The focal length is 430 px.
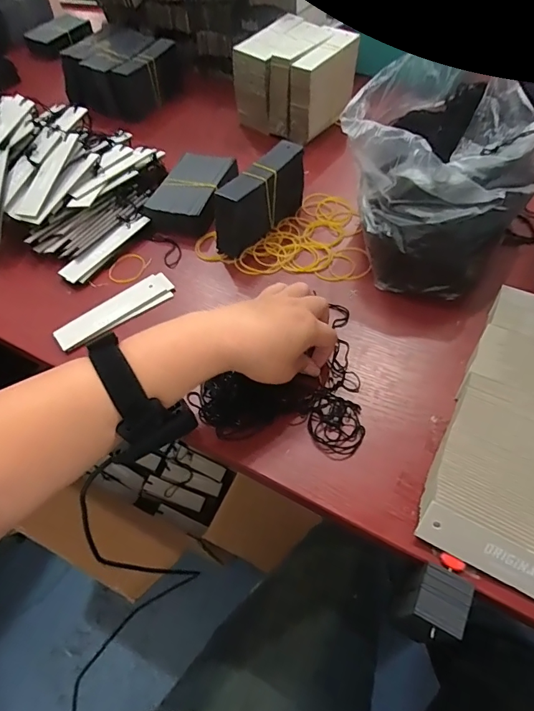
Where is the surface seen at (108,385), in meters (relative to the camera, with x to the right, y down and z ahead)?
(-0.108, 0.021, 0.291)

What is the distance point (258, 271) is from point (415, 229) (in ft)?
0.59

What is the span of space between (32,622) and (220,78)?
118.6cm

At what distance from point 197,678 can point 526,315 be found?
1.651ft

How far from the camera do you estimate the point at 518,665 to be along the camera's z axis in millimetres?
503

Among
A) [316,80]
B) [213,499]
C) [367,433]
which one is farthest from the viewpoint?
[213,499]

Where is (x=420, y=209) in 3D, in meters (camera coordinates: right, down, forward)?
(0.148, -0.140, 0.411)

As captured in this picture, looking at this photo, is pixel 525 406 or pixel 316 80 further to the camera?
pixel 316 80

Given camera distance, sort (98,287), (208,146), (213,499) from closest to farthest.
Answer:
1. (98,287)
2. (208,146)
3. (213,499)

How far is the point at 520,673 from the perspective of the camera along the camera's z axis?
494 mm

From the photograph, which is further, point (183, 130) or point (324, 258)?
point (183, 130)

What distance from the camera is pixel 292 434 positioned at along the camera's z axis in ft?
1.25

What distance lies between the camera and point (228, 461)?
373mm

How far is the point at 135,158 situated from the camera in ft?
1.88

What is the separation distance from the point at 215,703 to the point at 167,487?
0.51 metres

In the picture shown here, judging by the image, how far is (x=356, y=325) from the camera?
0.45m

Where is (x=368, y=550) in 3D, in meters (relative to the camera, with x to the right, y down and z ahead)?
(0.126, 0.243, 0.532)

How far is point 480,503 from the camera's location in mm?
306

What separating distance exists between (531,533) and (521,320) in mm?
198

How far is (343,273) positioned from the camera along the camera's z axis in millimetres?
491

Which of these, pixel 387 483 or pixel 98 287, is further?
pixel 98 287

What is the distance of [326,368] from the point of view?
41.2 centimetres

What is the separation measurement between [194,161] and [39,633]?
991 mm
